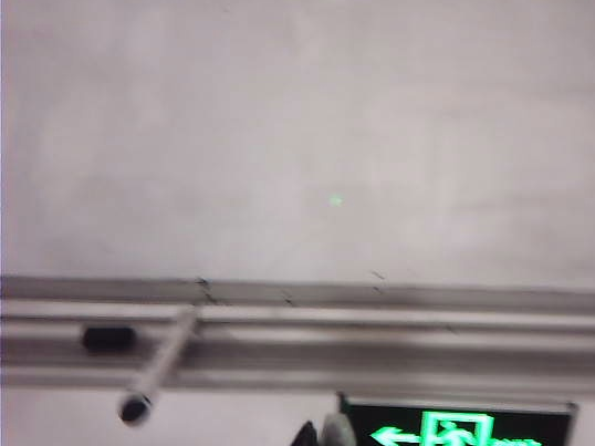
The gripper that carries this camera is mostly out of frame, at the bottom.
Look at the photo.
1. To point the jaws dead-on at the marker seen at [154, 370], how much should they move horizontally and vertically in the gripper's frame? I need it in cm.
left 11.8 cm and down 14.4 cm
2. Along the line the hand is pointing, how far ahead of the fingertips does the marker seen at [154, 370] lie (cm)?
15.4 cm
